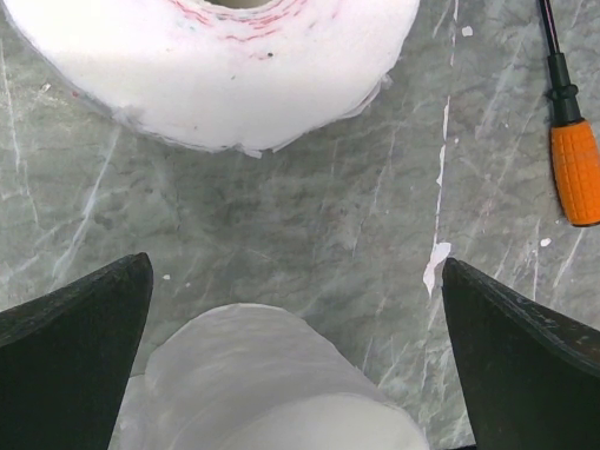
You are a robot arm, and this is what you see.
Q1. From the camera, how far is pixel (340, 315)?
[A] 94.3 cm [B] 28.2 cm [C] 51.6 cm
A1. [B] 28.2 cm

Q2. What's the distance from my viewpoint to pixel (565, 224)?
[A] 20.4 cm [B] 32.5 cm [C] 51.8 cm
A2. [B] 32.5 cm

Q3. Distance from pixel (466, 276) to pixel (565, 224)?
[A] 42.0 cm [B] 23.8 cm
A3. [B] 23.8 cm

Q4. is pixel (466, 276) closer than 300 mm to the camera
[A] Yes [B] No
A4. [A] Yes

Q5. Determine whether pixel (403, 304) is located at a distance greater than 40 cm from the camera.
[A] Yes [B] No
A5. [B] No

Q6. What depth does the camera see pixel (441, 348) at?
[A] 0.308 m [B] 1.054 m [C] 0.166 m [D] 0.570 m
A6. [A] 0.308 m

